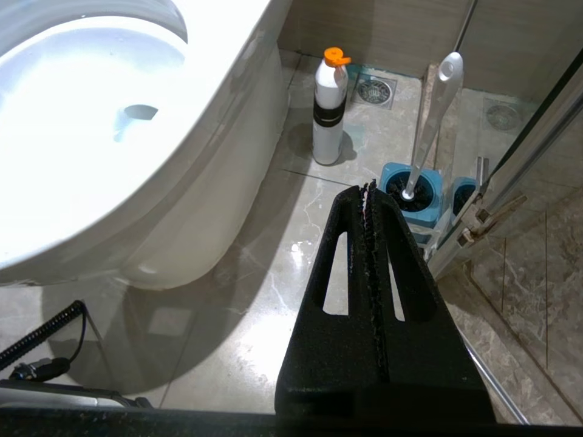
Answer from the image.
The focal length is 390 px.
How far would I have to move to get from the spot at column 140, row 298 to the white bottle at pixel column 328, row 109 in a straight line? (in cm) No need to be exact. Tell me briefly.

Close to 49 centimeters.

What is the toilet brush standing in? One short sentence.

The toilet brush is standing in a blue holder on the floor.

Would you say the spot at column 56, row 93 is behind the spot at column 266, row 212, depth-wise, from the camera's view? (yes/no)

No.

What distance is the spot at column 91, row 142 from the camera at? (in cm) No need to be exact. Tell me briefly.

61 centimeters from the camera.

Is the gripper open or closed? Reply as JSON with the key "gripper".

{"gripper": "closed"}

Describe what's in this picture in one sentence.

A black gripper points down at a tiled bathroom floor beside a white toilet, with a white bottle with an orange cap, a brush in a blue holder, a floor drain and a glass panel nearby.

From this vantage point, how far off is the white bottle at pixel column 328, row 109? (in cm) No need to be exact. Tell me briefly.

70 centimeters.

